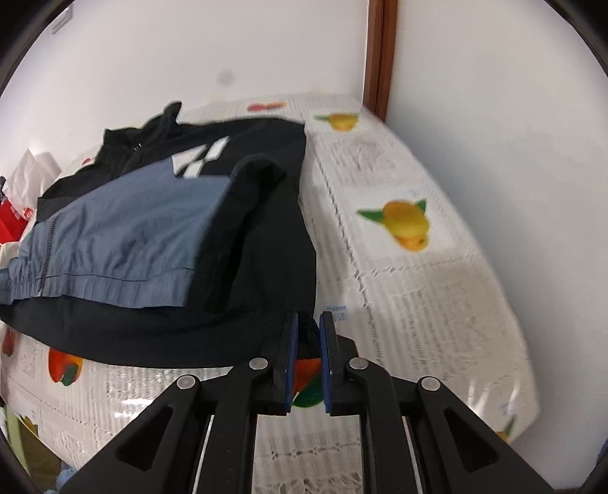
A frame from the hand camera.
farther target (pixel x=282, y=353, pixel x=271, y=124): pixel x=271, y=124
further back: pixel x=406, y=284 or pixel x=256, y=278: pixel x=406, y=284
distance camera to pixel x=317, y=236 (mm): 209
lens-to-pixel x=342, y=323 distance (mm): 162
